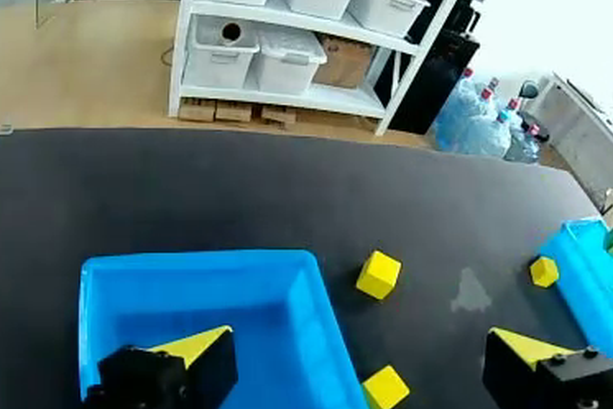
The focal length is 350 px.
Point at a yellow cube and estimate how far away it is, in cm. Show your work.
Pixel: (378, 278)
Edge pixels: (369, 295), (388, 256)
Apparent span = √((388 - 369)² + (295 - 256)²) = 43 px
Physical span ≈ 4.2 cm
Depth = focal length × physical span / apparent span = 350 × 4.2 / 43 = 34.2 cm
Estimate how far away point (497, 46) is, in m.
2.22
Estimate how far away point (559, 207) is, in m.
0.66
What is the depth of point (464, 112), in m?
1.86
